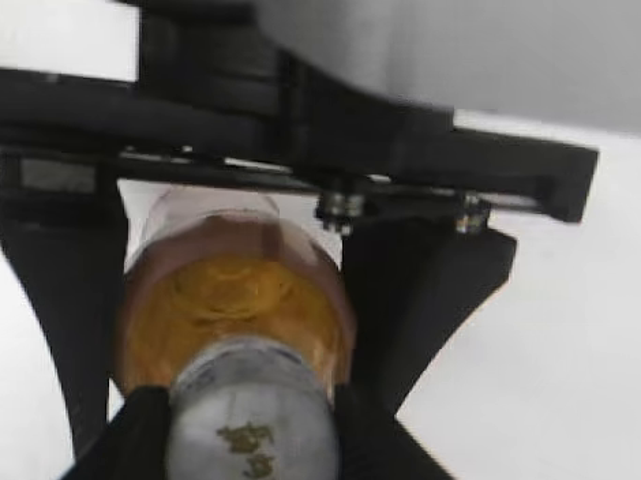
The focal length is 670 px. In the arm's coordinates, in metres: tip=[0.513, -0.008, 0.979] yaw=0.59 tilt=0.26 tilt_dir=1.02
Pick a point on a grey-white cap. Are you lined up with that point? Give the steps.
Grey-white cap: at (255, 457)
Spot straight below the gripper: (254, 443)
Gap right in the picture ≈ -0.002 m
Gap up in the picture ≈ 0.005 m, after correcting for the viewing angle (in raw pixels, the point is below the landing spot)
Picture right, in the arm's axes = (cos(yaw), sin(yaw)) = (cos(0.59), sin(0.59)) = (0.831, 0.556)
Picture up, in the arm's axes = (-sin(yaw), cos(yaw)) = (-0.556, 0.831)
Move = gap right × picture right + gap up × picture up = -0.002 × (0.831, 0.556) + 0.005 × (-0.556, 0.831) = (-0.004, 0.003) m
Goal = tip + move = (0.513, -0.008) + (-0.004, 0.003) = (0.509, -0.005) m
Distance to move = √((-0.004)² + 0.003²) = 0.005 m
Lined up (within 0.02 m)? 0.005 < 0.02, so yes
